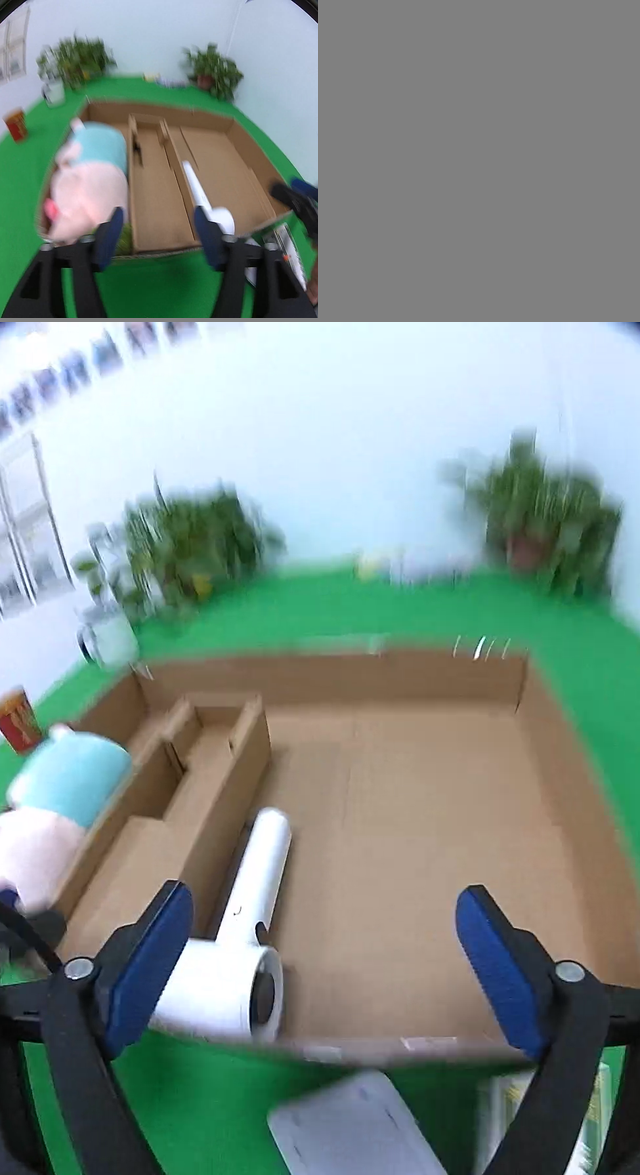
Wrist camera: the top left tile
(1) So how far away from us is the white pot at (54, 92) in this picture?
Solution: around 0.456 m
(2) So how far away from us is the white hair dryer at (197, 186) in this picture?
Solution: around 0.244 m
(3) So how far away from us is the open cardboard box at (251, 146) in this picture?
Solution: around 0.371 m
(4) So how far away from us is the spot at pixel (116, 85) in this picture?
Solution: around 0.752 m
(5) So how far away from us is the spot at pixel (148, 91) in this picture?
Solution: around 0.724 m
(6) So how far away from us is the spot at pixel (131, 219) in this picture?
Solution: around 0.150 m
